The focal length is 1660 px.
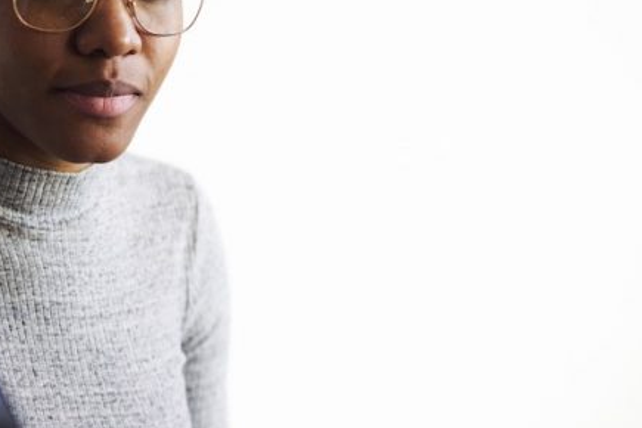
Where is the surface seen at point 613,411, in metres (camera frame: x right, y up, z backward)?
(0.59, -0.40, -3.31)

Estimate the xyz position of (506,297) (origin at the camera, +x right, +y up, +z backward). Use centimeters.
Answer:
(35, -16, -315)

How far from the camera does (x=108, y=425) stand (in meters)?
1.52

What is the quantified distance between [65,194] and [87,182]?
32 mm

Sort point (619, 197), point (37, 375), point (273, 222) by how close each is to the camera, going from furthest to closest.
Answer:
1. point (619, 197)
2. point (273, 222)
3. point (37, 375)

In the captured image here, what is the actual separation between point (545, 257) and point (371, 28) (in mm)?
589

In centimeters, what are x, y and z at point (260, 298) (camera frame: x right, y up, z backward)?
(-10, -14, -282)

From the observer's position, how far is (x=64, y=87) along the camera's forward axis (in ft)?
4.72

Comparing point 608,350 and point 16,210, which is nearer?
point 16,210

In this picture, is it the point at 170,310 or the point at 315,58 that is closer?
the point at 170,310

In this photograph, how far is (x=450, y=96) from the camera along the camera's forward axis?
3101 mm

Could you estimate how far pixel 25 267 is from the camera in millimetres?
1517

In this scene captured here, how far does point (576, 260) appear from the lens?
10.7 feet

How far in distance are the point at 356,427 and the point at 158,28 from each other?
1.58 meters

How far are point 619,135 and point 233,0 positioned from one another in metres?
0.95

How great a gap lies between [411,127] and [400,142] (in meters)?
0.04

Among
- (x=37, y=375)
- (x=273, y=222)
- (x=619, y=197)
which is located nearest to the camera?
(x=37, y=375)

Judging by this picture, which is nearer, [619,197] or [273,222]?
[273,222]

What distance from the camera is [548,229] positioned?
127 inches

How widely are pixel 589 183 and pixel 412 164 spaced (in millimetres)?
449

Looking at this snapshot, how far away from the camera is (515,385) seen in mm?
3144

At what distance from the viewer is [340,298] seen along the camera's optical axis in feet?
9.60

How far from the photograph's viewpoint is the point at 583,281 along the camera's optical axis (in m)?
3.28
